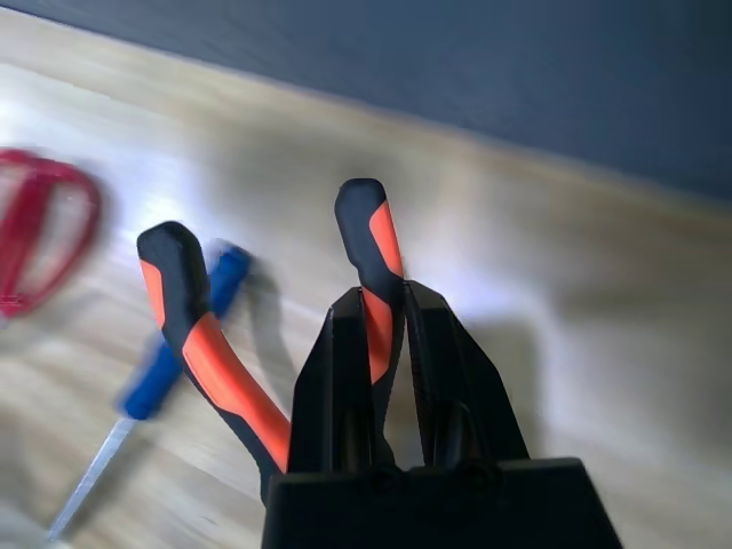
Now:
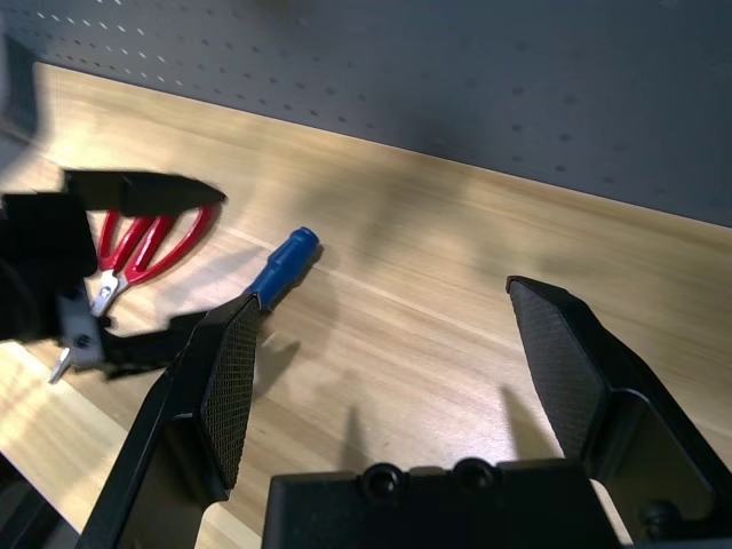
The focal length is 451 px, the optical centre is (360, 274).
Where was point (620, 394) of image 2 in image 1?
on the gripper
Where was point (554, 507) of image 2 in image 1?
on the gripper
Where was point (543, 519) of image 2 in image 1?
on the gripper
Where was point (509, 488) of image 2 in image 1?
on the gripper
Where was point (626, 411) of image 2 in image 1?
on the gripper
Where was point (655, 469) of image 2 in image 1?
on the gripper
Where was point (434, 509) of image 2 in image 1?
on the gripper
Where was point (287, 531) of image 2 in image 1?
on the gripper
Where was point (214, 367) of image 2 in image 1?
on the gripper
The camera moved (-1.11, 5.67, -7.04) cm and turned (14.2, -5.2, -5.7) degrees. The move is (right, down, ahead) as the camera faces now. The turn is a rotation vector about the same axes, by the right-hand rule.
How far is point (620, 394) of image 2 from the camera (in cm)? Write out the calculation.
In image 1: it moves with the camera, so can't triangulate
Depth by eye ≈ 7.8 cm
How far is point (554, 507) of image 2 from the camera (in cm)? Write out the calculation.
In image 1: it moves with the camera, so can't triangulate
Depth by eye ≈ 6.0 cm
